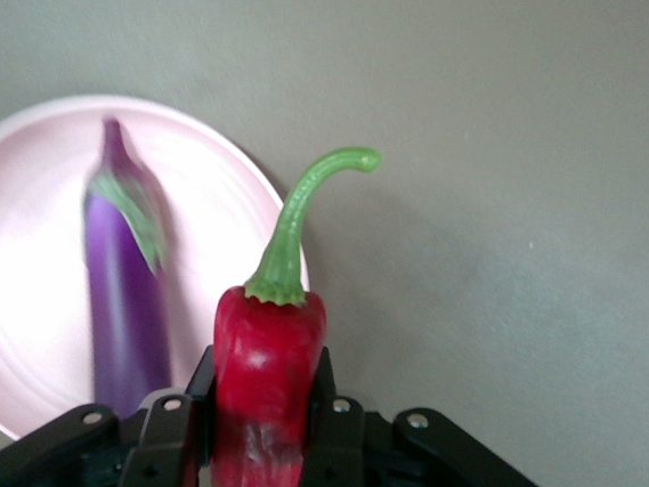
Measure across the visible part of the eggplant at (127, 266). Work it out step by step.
Actual span ≈ 3.4 cm
Opposite edges: (87, 269), (161, 265)
Apparent span = √((161 − 87)² + (269 − 265)²) = 74 px
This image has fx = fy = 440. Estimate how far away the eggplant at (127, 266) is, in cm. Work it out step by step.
Distance from the camera = focal length × actual span / apparent span = 440 × 3.4 / 74 = 20.2 cm
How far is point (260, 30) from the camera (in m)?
0.235
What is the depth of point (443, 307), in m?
0.259
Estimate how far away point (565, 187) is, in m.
0.250
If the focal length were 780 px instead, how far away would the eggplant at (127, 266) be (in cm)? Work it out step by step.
Distance from the camera = focal length × actual span / apparent span = 780 × 3.4 / 74 = 35.8 cm
